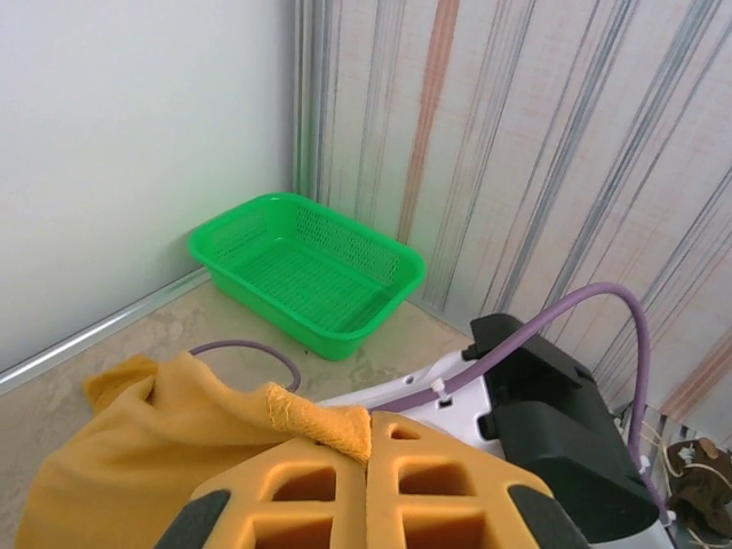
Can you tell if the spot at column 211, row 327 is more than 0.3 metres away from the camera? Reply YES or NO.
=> YES
